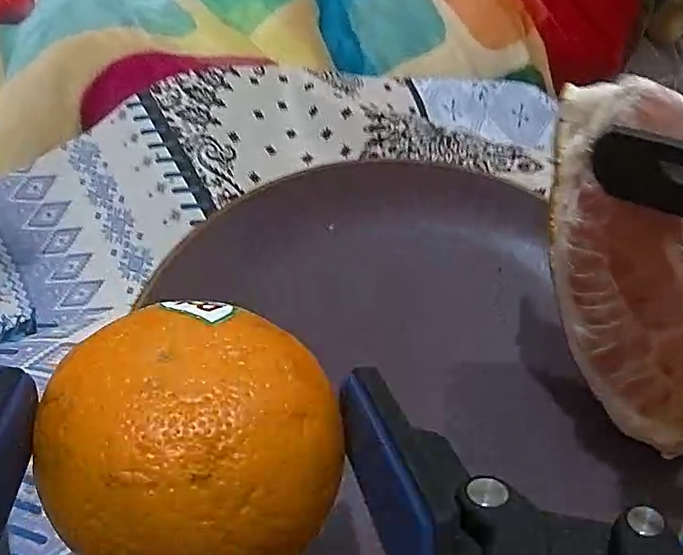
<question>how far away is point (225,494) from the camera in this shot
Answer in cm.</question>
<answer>9.1 centimetres</answer>
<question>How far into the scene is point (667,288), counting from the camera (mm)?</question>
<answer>149 millimetres</answer>
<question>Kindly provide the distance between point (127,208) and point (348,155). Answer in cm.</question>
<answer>12.5 centimetres</answer>
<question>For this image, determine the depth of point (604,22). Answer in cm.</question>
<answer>47.8 centimetres</answer>
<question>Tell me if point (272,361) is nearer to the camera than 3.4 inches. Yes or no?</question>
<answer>no</answer>
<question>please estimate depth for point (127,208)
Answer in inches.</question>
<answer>11.3 inches</answer>
